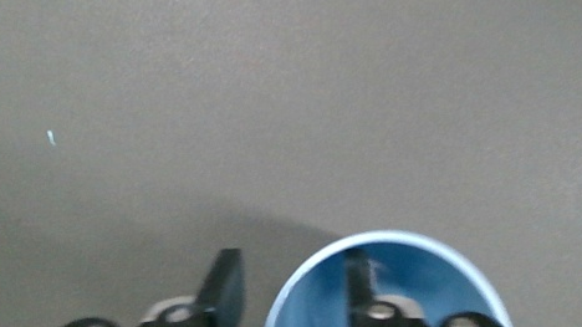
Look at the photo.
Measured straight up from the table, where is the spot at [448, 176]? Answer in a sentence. The spot at [448, 176] is 0.0 cm above the table.
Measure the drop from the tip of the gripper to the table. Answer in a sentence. The fingertips are 8.6 cm off the table.
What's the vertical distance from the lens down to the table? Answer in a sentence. The lens's height over the table is 25.7 cm.
